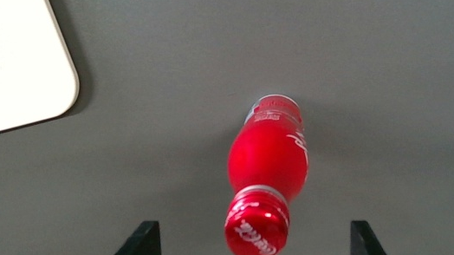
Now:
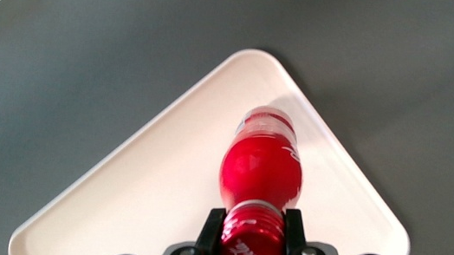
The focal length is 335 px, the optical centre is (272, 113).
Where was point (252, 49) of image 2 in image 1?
out of view
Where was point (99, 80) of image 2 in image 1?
out of view
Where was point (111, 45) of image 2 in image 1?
out of view
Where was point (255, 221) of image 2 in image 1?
moved
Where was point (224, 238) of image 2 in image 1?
on the gripper
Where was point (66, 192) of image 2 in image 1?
out of view
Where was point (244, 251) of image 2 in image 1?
moved
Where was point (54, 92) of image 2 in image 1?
out of view
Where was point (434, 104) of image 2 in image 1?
out of view
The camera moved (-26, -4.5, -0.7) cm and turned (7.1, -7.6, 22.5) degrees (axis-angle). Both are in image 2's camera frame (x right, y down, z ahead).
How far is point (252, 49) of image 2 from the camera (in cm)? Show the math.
In image 1: out of view, so can't triangulate
Estimated depth ≈ 31.6 cm
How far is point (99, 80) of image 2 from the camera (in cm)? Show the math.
In image 1: out of view, so can't triangulate
Estimated depth ≈ 33.6 cm
